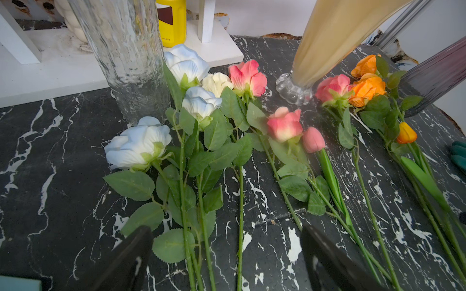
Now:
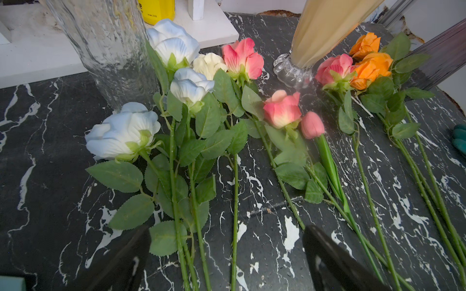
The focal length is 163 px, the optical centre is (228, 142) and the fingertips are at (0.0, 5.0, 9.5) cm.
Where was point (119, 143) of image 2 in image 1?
[134, 154]
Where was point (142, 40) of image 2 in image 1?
[161, 63]
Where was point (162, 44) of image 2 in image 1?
[177, 66]
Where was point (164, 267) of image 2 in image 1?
[172, 274]
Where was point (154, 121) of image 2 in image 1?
[166, 134]
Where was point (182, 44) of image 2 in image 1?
[194, 66]
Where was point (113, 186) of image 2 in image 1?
[127, 194]
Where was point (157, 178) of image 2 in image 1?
[168, 187]
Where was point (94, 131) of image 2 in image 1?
[112, 142]
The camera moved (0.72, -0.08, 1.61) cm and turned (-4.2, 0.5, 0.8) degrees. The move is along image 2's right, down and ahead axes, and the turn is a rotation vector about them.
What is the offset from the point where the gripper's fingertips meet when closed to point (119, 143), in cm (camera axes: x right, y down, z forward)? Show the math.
In image 1: (134, 154)
Lens distortion: small, but non-square pixels can throw off triangulation
Depth by eye ≈ 19.3 cm
Right of the camera = (x − centre x) × depth / focal length = (119 − 228) × 19.3 / 163 = -12.9 cm
Down from the camera = (y − centre y) × depth / focal length = (143 − 142) × 19.3 / 163 = 0.1 cm
From the fingertips = (right, down, depth) − fingertips = (-12.9, 0.1, 19.3) − (0.0, 5.0, 9.5) = (-12.9, -4.9, 9.8) cm
If I closed now, would that point be between the fingertips? no
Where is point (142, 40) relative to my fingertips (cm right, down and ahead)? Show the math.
In image 1: (161, 63)
Lens distortion: small
With the camera's turn undone = (161, 63) rotated by (4.2, -0.5, -0.8) degrees = (155, 48)
Shift in x = 155 − 142 = 13 px
Pixels from centre = 155 − 228 = -73 px
Depth = (focal length × move right − pixels from centre × move ahead) / shift = (163 × 0.72 − (-73) × 1.61) / 13 = (117.36 − (-117.53)) / 13 = 234.89 / 13 = 18.1 cm
Right of the camera ≈ -9.4 cm
Down from the camera ≈ -10.6 cm
From the fingertips = (right, down, depth) − fingertips = (-9.4, -10.6, 18.1) − (0.0, 5.0, 9.5) = (-9.4, -15.6, 8.6) cm
If I closed now, would that point be between the fingertips? no
